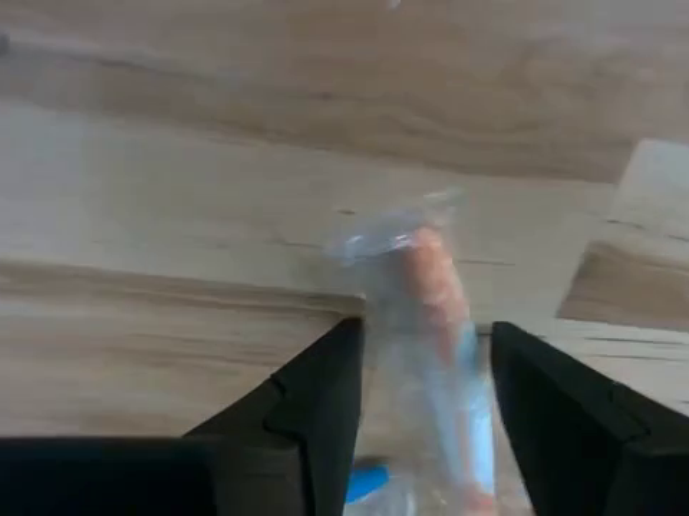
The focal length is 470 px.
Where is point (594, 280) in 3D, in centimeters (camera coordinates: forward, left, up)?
(10.6, -5.9, -0.5)

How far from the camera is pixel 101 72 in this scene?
8.3cm

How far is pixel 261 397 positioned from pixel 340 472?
24 millimetres

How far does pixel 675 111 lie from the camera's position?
8.4cm

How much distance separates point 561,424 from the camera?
6.5 cm

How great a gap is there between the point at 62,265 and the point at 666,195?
0.428 ft

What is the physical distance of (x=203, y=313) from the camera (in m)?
0.111

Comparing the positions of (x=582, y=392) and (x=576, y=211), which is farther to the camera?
(x=576, y=211)

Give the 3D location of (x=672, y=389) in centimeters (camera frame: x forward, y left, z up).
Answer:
(12.6, -9.5, -3.8)

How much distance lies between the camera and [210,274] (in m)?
0.105

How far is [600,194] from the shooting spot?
94mm

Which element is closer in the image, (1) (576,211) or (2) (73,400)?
(1) (576,211)

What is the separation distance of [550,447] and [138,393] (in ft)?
0.340

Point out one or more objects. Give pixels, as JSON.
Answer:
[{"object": "clear wrapper", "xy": [392, 357]}]

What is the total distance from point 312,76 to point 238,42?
0.043 ft

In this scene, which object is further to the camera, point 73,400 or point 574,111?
point 73,400

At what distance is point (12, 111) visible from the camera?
0.284 feet

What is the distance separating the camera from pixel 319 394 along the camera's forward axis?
6.8 cm
